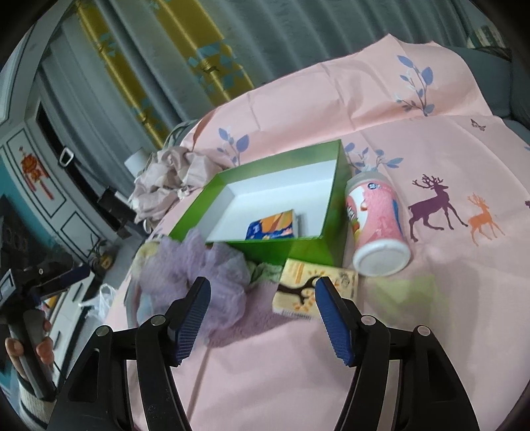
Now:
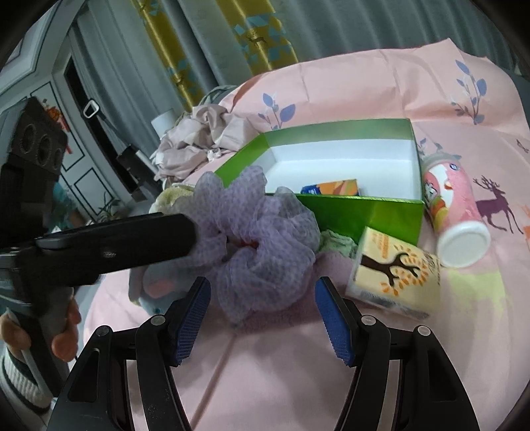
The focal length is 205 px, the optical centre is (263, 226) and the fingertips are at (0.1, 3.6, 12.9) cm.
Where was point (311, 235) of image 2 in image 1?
[240, 274]
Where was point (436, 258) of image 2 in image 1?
[353, 274]
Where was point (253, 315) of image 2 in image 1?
[214, 333]
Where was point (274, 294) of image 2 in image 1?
[221, 317]
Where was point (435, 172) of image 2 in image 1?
[354, 195]
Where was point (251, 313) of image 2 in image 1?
[212, 331]
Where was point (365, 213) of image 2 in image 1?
[285, 248]
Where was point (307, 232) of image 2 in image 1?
[237, 272]
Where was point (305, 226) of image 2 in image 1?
[235, 268]
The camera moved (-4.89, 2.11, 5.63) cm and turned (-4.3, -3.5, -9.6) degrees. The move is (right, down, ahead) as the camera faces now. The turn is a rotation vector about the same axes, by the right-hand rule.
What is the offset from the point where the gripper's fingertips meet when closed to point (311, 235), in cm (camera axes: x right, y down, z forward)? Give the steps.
Same point in image 1: (240, 274)
Lens distortion: small
Without the rotation = (240, 274) rotated by (4.3, 3.5, 9.6) degrees = (247, 254)
Parallax in x = 247 - 311 = -64 px
Pixels from centre = 247 - 263 = -16 px
Depth = (focal length · move right - pixels from centre · move ahead) / parallax = (205 · (-4.89) - (-16) · 5.63) / (-64) = (-1002.45 - (-90.08)) / (-64) = -912.37 / (-64) = 14.3 cm
Right of the camera = (x - centre x) · depth / focal length = (311 - 263) · 14.3 / 205 = 3.3 cm
Down from the camera = (y - centre y) · depth / focal length = (235 - 226) · 14.3 / 205 = 0.6 cm
Offset = (right, down, depth) - fingertips = (3.3, 0.6, 14.3) - (0.1, 3.6, 12.9) = (3.2, -3.0, 1.4) cm
Between the fingers? no
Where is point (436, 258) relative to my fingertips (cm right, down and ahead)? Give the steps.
Same point in image 1: (353, 274)
Lens distortion: too large to triangulate
Estimated depth ≈ 11.6 cm
Right of the camera ≈ 13.5 cm
Down from the camera ≈ 2.5 cm
Offset = (right, down, depth) - fingertips = (13.5, 2.5, 11.6) - (0.1, 3.6, 12.9) = (13.4, -1.1, -1.3) cm
Between the fingers? no
